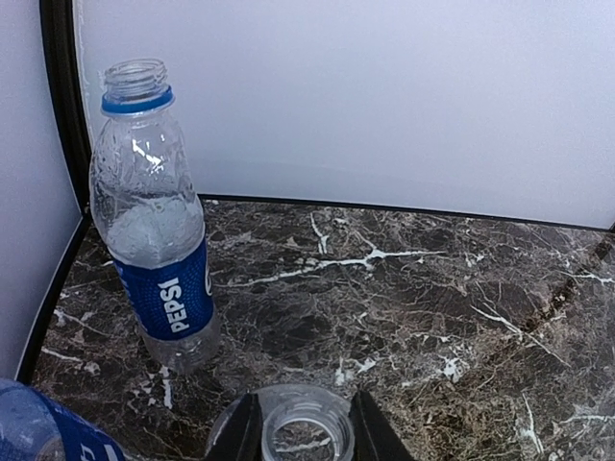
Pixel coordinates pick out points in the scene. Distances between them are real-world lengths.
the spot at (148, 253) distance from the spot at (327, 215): 302 mm
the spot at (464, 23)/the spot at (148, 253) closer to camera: the spot at (148, 253)
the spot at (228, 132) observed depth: 392 mm
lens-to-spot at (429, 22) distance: 313 mm
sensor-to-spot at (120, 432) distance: 62 mm
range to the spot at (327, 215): 429 mm
